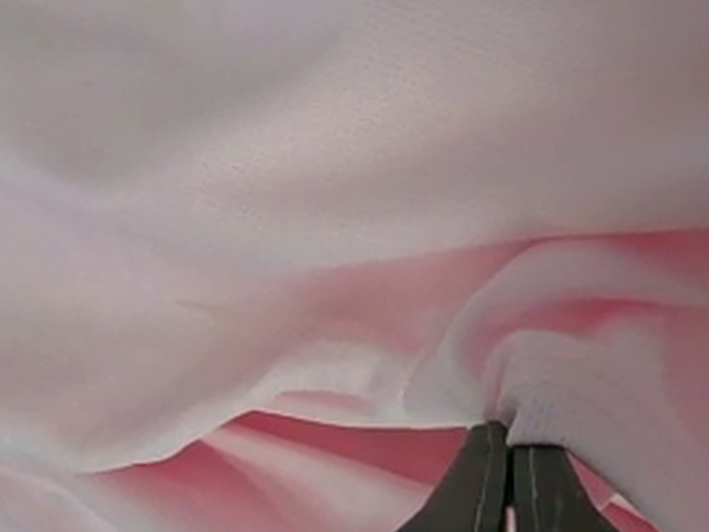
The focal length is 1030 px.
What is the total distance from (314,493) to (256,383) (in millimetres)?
33

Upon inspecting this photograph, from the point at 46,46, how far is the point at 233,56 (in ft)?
0.185

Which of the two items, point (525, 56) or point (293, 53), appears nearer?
point (525, 56)

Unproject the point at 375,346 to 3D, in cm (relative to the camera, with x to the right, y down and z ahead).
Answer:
(0.5, 1.8, 22.6)

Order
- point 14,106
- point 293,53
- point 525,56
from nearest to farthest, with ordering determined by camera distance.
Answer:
point 525,56, point 293,53, point 14,106

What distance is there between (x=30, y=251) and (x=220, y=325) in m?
0.055

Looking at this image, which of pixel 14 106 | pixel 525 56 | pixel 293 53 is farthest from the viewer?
pixel 14 106

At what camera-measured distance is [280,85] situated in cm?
21.2

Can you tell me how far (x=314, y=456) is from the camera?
0.247 metres

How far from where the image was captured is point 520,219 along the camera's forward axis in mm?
194

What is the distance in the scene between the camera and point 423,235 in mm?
205

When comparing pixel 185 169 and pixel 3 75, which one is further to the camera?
pixel 3 75

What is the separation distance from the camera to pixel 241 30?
222 millimetres

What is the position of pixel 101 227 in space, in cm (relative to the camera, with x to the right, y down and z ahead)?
(-5.8, -0.8, 25.2)

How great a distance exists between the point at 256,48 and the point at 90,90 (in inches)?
1.90

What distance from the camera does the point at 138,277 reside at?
25.9 centimetres

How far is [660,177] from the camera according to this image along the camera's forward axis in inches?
7.10

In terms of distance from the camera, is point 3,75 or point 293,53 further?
point 3,75

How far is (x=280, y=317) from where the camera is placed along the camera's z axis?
0.789 ft

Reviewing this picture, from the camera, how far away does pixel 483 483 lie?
0.116 metres

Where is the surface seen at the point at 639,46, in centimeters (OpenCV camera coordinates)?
(5.1, -3.9, 18.1)

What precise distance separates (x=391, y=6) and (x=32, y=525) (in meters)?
0.227

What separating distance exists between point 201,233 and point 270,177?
2.4 cm
